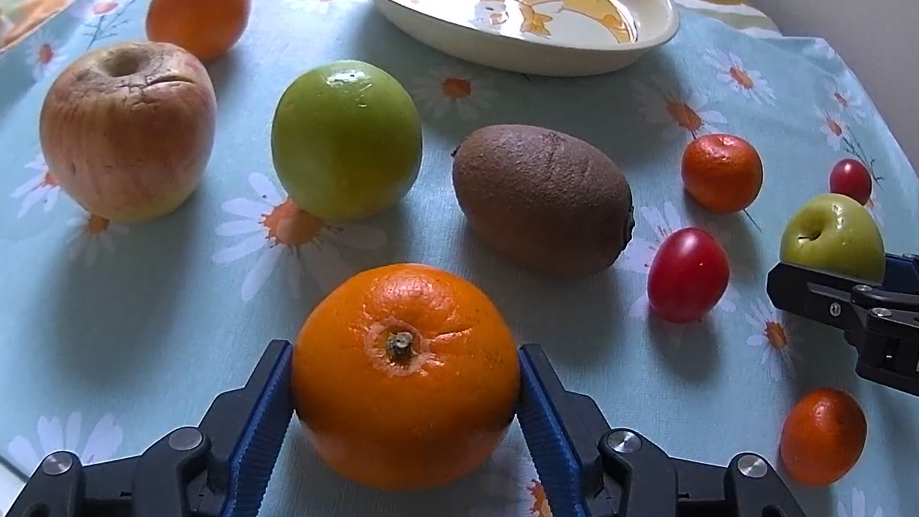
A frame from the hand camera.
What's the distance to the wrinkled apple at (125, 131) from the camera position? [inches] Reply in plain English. Depth: 4.8 inches.
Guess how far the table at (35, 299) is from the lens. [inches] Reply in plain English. 5.6 inches from the camera.
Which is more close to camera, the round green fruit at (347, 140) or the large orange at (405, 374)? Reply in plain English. The large orange is nearer the lens.
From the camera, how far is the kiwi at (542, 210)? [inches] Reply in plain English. Depth: 5.3 inches.
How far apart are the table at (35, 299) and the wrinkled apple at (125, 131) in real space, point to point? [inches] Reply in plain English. Around 3.5 inches.
